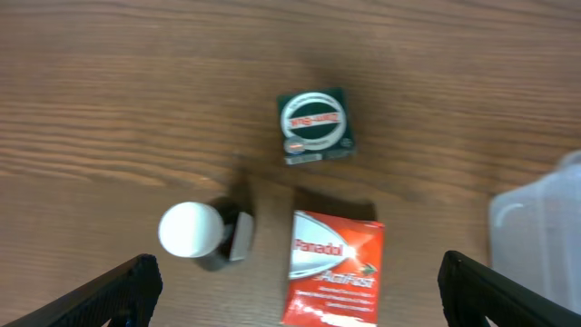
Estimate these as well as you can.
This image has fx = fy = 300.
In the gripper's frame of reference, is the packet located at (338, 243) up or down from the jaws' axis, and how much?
3.3 in down
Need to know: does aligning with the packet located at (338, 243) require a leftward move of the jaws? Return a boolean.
false
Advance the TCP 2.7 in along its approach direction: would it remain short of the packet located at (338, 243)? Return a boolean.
true
